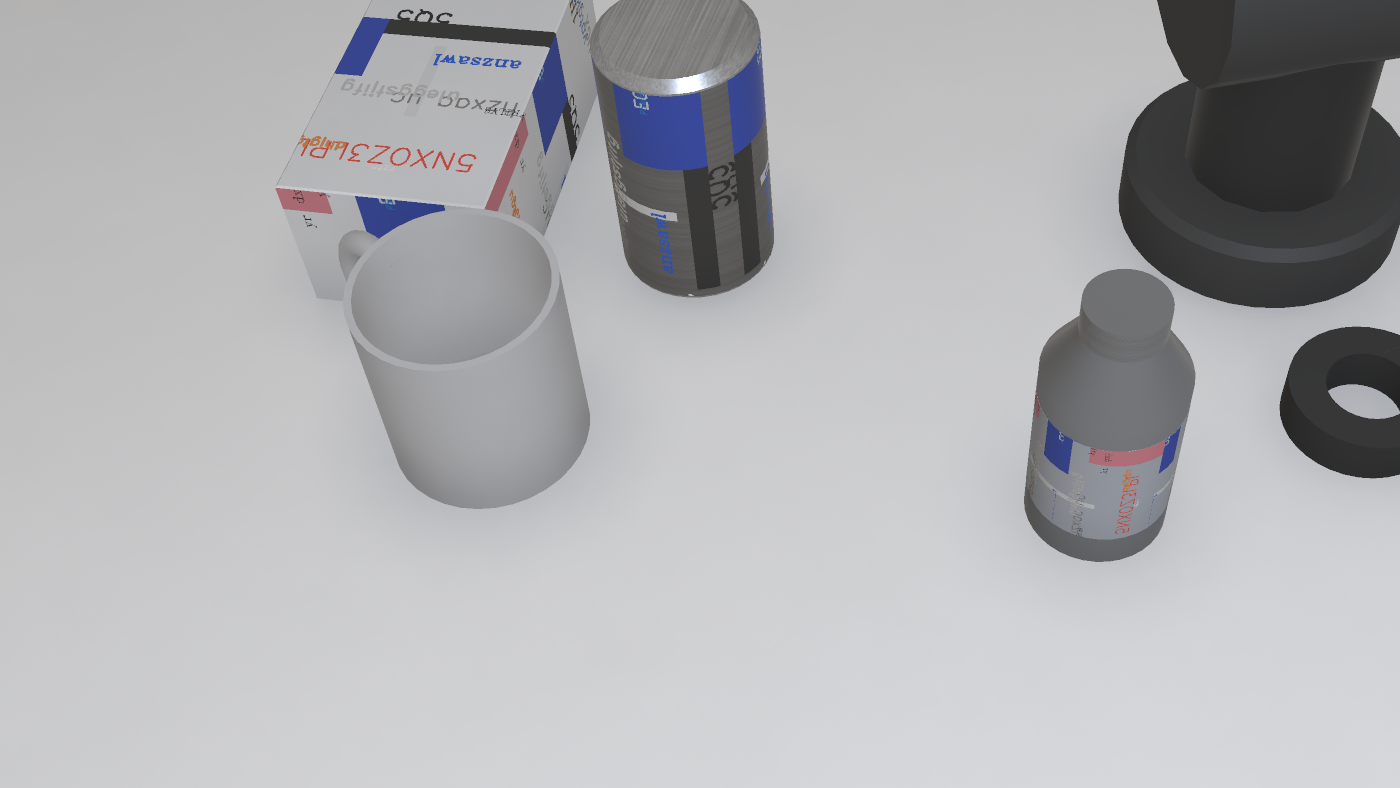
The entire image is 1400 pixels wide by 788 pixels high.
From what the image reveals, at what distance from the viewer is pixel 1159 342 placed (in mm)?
566

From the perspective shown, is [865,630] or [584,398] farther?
[584,398]

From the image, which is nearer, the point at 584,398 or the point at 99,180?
the point at 584,398

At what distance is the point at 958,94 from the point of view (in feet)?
2.647

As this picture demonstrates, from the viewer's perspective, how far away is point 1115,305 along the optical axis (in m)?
0.568

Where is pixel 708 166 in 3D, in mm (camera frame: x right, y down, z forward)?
(3, -89, 677)

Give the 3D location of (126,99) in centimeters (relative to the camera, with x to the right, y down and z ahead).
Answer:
(-28.3, -14.6, 85.4)

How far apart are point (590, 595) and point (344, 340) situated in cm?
17.5

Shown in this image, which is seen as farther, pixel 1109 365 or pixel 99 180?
pixel 99 180

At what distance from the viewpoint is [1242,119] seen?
66.8cm

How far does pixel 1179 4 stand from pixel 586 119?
0.285 metres

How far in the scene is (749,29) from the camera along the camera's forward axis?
661 mm

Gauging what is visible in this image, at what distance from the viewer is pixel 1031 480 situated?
63.7 cm

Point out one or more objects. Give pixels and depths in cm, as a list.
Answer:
- can [686, 141]: 66.5 cm

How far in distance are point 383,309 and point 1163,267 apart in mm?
320

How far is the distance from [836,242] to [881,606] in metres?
0.186

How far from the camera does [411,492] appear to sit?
688 millimetres

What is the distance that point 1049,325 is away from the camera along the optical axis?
71.5 centimetres
